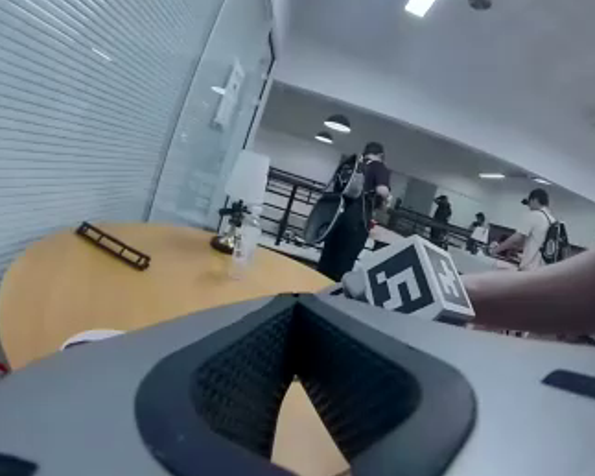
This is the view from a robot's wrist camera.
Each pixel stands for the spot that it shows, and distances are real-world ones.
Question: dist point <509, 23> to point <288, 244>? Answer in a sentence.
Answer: From point <509, 23> to point <288, 244> it is 387 cm.

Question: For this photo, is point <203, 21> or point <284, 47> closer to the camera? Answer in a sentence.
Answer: For point <203, 21> versus point <284, 47>, closer to the camera is point <203, 21>.

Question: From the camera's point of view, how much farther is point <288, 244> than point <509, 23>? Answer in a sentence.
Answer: How much farther point <288, 244> is than point <509, 23> from the camera: 196 cm.

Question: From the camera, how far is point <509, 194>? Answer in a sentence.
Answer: The camera is separated from point <509, 194> by 468 cm.

